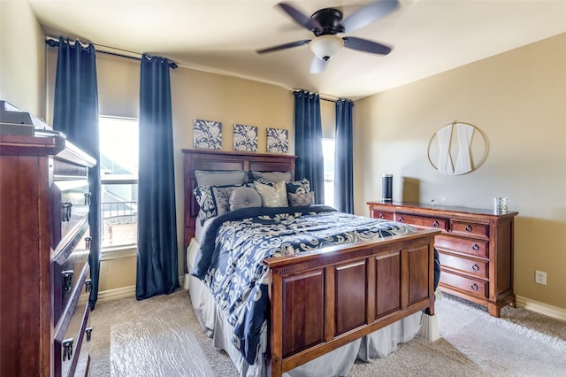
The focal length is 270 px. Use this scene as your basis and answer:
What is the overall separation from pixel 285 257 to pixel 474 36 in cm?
286

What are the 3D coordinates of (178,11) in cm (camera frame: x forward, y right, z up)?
(221, -86, 145)

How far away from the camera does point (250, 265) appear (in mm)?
1688

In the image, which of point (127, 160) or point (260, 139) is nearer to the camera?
point (127, 160)

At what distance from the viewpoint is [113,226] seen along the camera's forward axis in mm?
3059

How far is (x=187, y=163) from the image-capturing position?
326 centimetres

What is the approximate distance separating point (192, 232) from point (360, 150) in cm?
313

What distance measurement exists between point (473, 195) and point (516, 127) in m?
0.84

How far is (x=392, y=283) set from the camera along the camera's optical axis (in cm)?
198

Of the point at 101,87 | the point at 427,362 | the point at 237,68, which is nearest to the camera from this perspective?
the point at 427,362

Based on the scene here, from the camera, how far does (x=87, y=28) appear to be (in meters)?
2.49

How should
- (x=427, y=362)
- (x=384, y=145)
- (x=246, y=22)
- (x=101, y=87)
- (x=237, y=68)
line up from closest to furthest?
(x=427, y=362)
(x=246, y=22)
(x=101, y=87)
(x=237, y=68)
(x=384, y=145)

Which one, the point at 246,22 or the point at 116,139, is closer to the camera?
the point at 246,22

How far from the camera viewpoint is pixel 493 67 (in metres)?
3.05

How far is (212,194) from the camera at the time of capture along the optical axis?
9.64ft

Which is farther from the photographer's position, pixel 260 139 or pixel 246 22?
pixel 260 139

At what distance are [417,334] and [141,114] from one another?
3434 millimetres

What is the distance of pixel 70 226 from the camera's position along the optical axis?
44.0 inches

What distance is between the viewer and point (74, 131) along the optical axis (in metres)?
2.65

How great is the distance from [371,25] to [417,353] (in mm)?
2697

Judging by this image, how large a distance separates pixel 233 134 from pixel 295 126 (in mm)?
1027

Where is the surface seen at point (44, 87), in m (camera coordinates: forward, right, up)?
(2.62, -2.32, 0.98)

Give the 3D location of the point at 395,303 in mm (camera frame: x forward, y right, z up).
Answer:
(2004, 837, -856)
